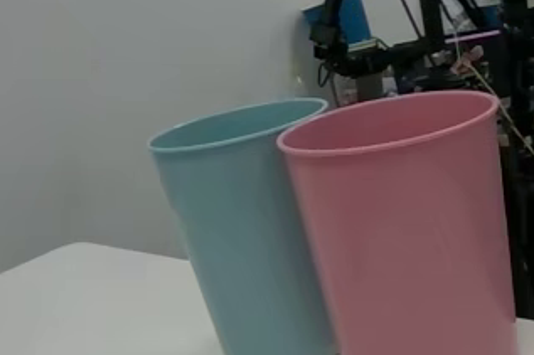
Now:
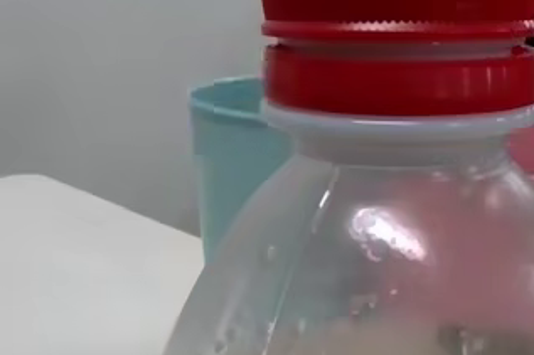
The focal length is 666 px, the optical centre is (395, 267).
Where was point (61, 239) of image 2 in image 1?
[98, 290]
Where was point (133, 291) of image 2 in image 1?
[158, 318]
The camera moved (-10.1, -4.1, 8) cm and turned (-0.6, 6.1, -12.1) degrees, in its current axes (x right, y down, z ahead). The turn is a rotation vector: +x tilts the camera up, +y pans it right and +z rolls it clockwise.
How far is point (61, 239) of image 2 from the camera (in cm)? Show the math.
In image 1: (98, 290)
Lens distortion: small
Corrected for the turn = (98, 290) rotated by (0.6, -6.1, 12.1) degrees = (12, 210)
Shift in x = 12 − 61 = -49 px
Pixels from centre = 12 − 395 = -383 px
Depth = (focal length × move right − pixels from centre × move ahead) ÷ shift = (666 × (-10.1) − (-383) × 8) ÷ (-49) = (-6726.6 − (-3064)) ÷ (-49) = -3662.6 ÷ (-49) = 74.7 cm
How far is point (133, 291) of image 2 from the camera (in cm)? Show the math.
In image 1: (158, 318)
Lens distortion: small
Corrected for the turn = (158, 318) rotated by (0.6, -6.1, 12.1) degrees = (70, 252)
Shift in x = 70 − 133 = -63 px
Pixels from centre = 70 − 395 = -325 px
Depth = (focal length × move right − pixels from centre × move ahead) ÷ shift = (666 × (-10.1) − (-325) × 8) ÷ (-63) = (-6726.6 − (-2600)) ÷ (-63) = -4126.6 ÷ (-63) = 65.5 cm
